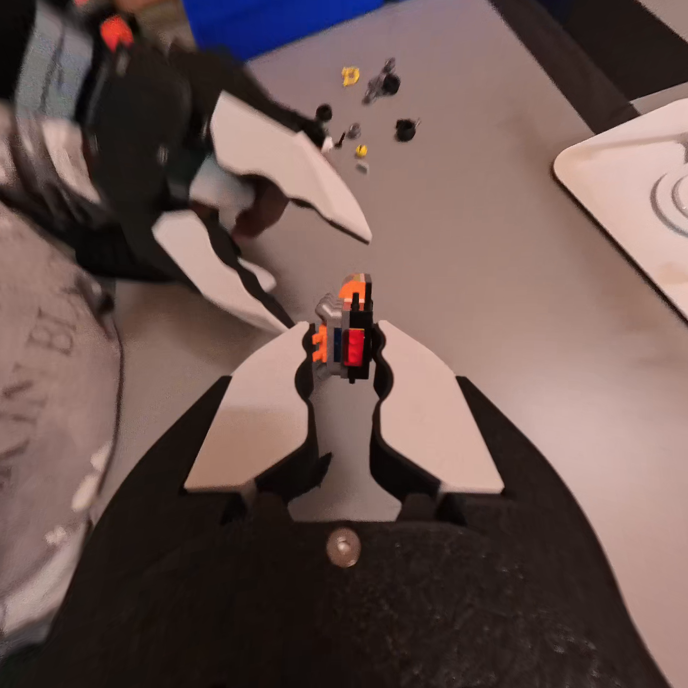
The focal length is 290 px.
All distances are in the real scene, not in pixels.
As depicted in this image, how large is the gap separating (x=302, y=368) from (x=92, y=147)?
0.545ft

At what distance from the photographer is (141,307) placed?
13.06 inches

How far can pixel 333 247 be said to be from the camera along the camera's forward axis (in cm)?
31.1

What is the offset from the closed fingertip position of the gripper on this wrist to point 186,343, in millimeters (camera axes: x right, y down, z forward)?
(-166, 8, 160)

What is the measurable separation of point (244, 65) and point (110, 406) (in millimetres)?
534

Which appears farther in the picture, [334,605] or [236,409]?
[236,409]

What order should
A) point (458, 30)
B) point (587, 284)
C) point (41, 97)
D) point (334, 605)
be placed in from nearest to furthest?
point (334, 605)
point (41, 97)
point (587, 284)
point (458, 30)

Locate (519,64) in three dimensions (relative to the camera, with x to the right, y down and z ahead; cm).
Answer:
(21.1, -33.7, 34.8)

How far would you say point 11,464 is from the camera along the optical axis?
8.08 inches

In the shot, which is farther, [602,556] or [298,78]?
[298,78]

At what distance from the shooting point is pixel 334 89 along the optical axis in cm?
39.6

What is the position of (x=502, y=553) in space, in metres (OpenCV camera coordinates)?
(0.027, 0.035, 0.049)

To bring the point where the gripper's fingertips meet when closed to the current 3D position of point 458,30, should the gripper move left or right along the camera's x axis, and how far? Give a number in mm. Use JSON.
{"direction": "right", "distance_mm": 155}

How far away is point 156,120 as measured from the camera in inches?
5.41

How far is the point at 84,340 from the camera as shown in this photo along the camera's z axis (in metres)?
0.267

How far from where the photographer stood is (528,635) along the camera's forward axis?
4.0cm

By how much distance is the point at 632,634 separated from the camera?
0.143ft

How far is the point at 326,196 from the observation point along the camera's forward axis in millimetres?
131

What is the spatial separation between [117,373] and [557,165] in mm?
492

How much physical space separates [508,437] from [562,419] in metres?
0.198

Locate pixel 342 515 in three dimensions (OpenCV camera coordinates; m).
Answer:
(-0.002, 0.135, 0.228)

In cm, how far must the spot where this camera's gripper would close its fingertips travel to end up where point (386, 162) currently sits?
28.4

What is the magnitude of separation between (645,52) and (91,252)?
2.210 feet

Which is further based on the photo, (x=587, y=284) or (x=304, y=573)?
(x=587, y=284)

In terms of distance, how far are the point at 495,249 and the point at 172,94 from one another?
267mm

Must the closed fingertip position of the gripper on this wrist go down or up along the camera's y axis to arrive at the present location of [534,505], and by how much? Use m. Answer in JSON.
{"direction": "down", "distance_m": 0.041}

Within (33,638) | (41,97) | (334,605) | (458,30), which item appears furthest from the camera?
(458,30)
